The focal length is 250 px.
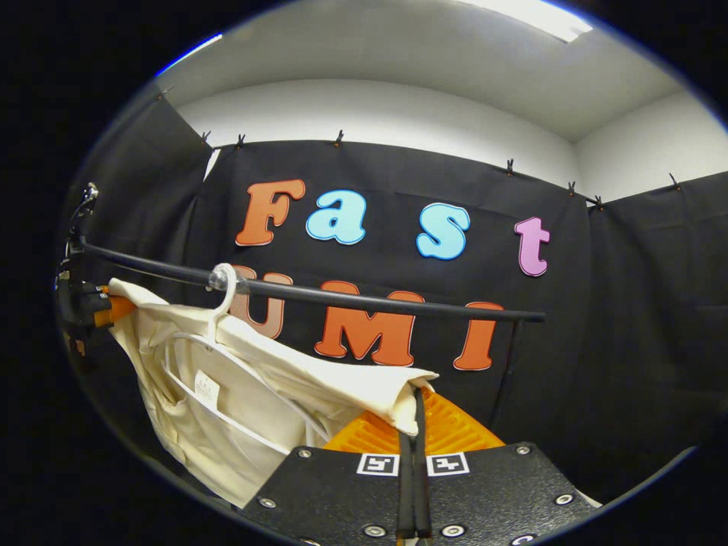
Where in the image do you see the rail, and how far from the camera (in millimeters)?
[346, 299], 272 millimeters

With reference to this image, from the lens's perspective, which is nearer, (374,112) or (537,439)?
(537,439)

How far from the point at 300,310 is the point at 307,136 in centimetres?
96.8

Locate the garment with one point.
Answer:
[241,386]

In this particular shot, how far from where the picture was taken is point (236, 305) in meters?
0.898

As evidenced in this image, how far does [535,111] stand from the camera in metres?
1.101

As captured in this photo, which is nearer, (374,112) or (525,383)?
(525,383)

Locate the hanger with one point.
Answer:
(231, 290)

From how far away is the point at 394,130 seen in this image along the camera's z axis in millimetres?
1083

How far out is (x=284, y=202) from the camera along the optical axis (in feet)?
3.029

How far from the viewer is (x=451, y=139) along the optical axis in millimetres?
1075

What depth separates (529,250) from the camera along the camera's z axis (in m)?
0.770

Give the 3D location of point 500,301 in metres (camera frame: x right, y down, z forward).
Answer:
(0.482, 0.115, 0.754)

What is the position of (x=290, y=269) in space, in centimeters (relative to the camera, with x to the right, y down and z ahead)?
(-27.9, -1.5, 87.9)

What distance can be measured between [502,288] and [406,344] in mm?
414

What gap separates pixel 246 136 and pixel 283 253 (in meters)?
0.856

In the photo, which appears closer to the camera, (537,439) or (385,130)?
(537,439)

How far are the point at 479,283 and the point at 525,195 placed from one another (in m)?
0.529

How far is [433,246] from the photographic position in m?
0.816

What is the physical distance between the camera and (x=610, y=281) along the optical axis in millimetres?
621
